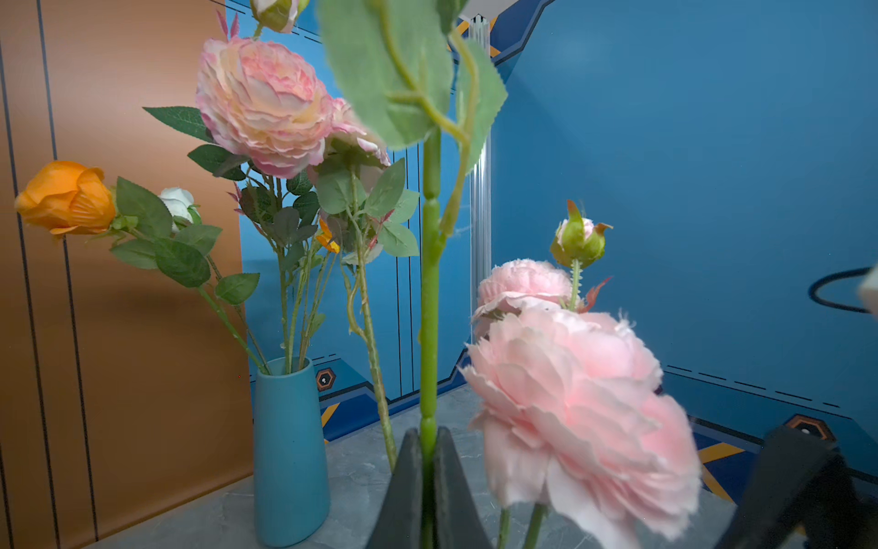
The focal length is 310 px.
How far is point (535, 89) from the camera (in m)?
0.743
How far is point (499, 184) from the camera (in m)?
0.846
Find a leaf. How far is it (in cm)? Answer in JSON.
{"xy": [236, 287], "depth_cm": 35.7}
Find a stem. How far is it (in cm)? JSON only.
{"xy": [223, 317], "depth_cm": 37.1}
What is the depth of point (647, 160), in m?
0.574
